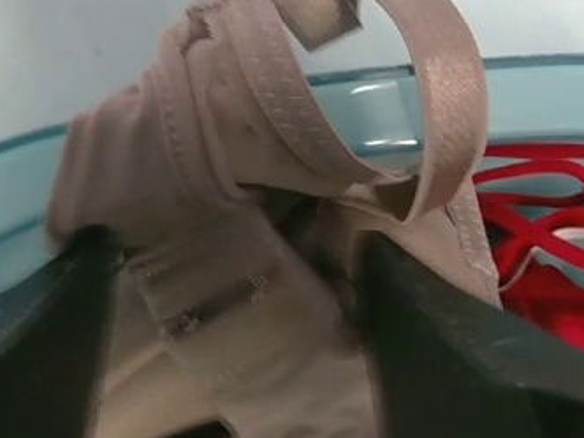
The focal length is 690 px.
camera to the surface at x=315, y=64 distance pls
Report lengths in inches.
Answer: 8.1 in.
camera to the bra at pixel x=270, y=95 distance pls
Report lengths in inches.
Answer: 4.8 in.
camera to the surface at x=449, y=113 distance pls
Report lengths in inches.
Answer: 5.2 in.
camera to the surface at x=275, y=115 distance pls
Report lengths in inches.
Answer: 4.9 in.
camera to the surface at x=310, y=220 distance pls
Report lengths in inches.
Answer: 5.7 in.
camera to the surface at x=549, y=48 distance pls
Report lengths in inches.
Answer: 8.5 in.
